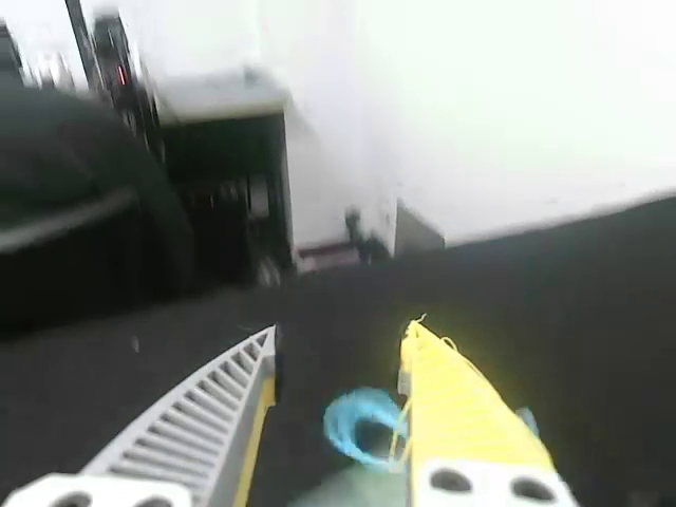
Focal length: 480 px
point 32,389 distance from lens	432 mm
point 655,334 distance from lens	439 mm
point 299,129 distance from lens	1589 mm
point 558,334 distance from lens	453 mm
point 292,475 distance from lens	340 mm
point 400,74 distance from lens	1247 mm
